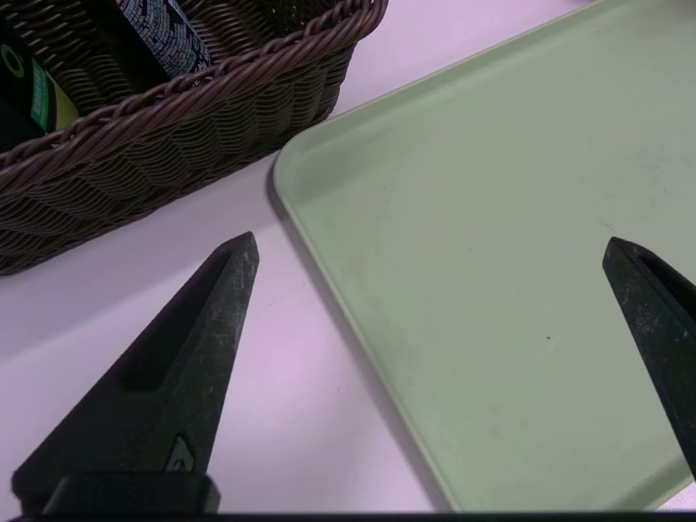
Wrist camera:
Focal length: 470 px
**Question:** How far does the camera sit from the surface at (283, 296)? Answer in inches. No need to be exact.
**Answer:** 11 inches.

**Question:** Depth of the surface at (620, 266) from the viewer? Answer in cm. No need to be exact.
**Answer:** 11 centimeters.

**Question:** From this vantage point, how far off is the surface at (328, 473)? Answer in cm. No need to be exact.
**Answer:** 23 centimeters.

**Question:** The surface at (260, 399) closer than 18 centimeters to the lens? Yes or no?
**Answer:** No.

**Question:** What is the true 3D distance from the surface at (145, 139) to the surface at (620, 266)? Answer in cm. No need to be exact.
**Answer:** 20 centimeters.

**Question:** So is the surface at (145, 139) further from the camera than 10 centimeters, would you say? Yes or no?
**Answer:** Yes.

